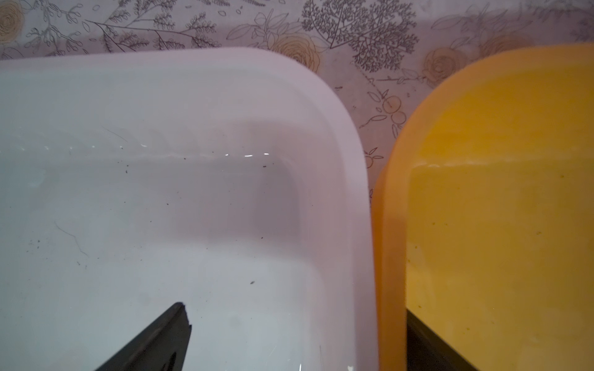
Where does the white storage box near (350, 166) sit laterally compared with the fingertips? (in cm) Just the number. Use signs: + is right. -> 2.2
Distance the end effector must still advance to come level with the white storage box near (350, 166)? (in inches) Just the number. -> 0.3
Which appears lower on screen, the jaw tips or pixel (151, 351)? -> pixel (151, 351)
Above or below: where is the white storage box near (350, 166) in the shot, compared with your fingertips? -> above
